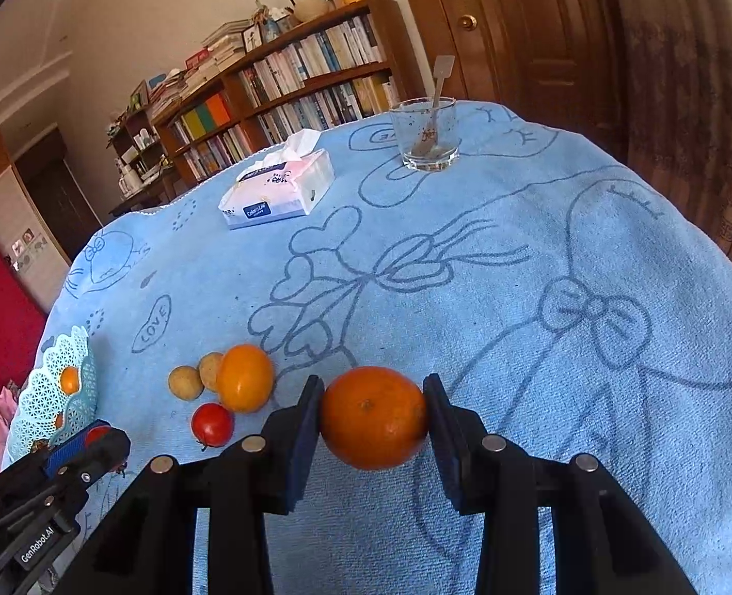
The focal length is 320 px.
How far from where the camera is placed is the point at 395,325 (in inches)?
7.81

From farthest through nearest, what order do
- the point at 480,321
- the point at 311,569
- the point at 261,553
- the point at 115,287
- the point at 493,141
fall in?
the point at 115,287 > the point at 493,141 > the point at 480,321 > the point at 311,569 > the point at 261,553

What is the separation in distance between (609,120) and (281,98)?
1.395 meters

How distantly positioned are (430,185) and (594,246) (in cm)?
17.4

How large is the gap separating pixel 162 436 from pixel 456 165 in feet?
1.237

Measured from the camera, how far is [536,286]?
17.9cm

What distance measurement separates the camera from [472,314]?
183 mm

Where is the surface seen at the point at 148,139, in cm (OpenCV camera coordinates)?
(-171.0, -123.9, 182.4)

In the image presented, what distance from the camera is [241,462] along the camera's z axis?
0.068m

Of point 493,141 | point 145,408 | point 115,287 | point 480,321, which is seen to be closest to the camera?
point 480,321

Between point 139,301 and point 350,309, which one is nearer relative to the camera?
point 350,309

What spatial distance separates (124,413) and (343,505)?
0.754 ft

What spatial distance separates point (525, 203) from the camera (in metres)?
0.234

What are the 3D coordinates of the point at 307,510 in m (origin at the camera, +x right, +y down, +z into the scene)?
(-0.030, 0.107, 0.132)

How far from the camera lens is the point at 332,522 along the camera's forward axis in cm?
12.4

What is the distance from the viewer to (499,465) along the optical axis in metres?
0.066

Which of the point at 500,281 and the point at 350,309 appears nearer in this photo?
the point at 500,281

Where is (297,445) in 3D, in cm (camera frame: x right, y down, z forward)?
(-1.9, 4.1, 8.0)

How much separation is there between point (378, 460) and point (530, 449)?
0.076m

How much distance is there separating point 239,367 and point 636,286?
24.3 cm

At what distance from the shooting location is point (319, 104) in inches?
46.89

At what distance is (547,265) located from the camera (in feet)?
0.606

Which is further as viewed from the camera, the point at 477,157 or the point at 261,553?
the point at 477,157
